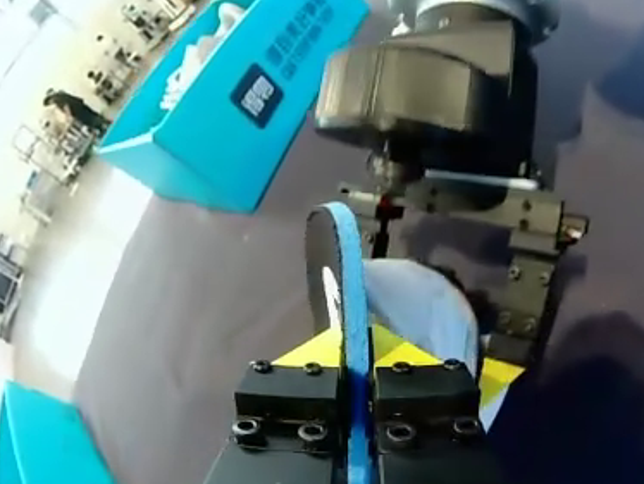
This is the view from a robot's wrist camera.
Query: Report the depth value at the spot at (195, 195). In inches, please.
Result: 17.2
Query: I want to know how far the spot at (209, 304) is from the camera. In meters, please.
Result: 0.374
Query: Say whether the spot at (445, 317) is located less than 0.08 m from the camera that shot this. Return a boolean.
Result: False
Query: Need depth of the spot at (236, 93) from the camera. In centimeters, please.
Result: 35.0
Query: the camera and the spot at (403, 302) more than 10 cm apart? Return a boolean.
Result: True
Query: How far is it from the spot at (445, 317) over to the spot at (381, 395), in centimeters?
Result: 6.3
